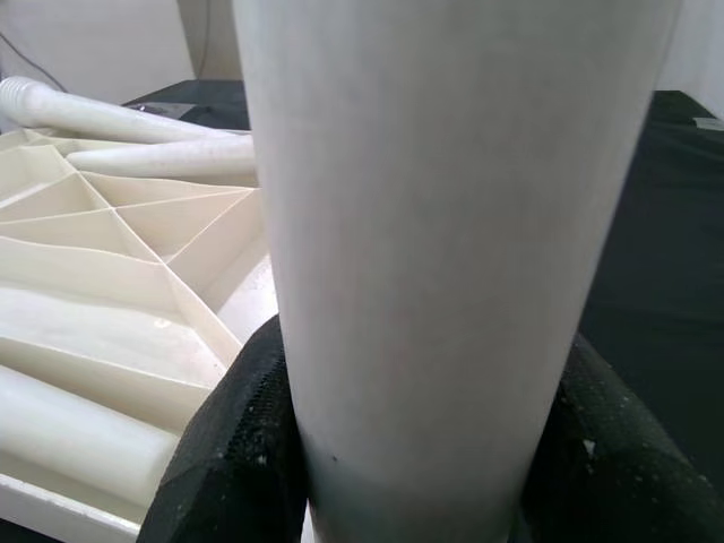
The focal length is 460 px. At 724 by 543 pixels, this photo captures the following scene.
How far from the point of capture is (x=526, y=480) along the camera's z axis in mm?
66

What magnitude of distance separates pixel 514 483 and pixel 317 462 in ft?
0.089

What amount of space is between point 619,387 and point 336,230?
4.7 cm

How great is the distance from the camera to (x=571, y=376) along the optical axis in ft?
0.214

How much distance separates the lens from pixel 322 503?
6.6cm

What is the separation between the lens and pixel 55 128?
1.250 feet

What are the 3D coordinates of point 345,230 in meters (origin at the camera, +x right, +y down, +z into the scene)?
(-0.002, -0.004, 0.049)

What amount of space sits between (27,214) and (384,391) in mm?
305

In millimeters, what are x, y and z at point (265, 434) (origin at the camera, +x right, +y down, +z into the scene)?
(-12, 22, 59)

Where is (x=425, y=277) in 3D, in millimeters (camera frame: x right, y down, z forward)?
(7, 1, 48)

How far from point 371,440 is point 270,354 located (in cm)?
2.2

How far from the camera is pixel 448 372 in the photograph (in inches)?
1.99

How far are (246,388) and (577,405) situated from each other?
4.6 cm

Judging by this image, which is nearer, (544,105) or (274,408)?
(544,105)

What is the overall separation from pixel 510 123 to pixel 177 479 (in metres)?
0.056

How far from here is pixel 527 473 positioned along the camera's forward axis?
65mm

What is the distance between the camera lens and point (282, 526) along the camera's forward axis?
2.37 inches

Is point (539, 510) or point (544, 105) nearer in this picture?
point (544, 105)

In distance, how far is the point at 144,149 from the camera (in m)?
0.329

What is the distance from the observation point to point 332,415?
5.6 cm
